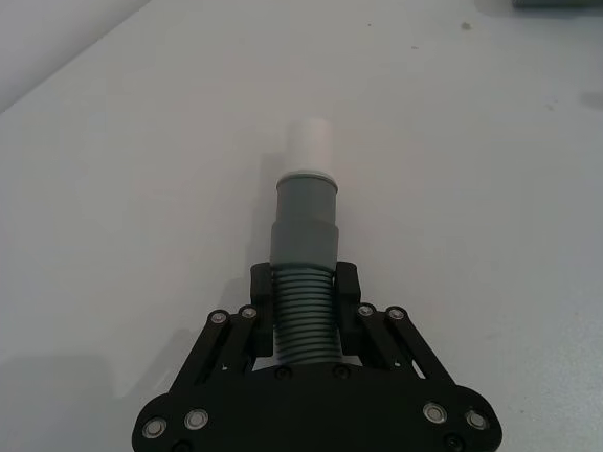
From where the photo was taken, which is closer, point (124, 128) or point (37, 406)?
point (37, 406)

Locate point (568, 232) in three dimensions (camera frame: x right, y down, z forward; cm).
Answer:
(10.9, 0.3, 17.0)

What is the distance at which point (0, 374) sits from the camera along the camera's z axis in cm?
14.5

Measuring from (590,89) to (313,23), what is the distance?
146 millimetres

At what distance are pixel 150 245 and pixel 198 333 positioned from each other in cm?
4.3

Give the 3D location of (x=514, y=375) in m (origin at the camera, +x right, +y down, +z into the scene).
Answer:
(0.074, 0.052, 0.144)

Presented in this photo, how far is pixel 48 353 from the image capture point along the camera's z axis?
14.8 cm

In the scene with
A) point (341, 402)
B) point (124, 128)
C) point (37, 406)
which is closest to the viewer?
point (341, 402)

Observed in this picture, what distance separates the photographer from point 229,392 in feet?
0.328

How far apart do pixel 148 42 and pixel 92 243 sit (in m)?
0.120

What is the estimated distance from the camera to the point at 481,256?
0.164 metres

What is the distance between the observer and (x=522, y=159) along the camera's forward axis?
187 millimetres

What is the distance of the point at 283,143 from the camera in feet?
0.631

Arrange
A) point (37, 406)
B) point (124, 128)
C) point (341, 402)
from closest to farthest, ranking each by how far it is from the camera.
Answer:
point (341, 402) < point (37, 406) < point (124, 128)

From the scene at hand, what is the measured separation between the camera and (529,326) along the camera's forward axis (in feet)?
0.498

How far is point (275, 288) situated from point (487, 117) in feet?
0.432

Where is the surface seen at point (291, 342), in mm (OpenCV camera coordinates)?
(-4, 41, 143)

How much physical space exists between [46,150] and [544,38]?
0.863 ft

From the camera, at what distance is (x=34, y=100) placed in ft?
0.672

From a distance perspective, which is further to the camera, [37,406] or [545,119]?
[545,119]

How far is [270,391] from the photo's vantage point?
0.100 m

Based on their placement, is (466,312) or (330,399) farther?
(466,312)
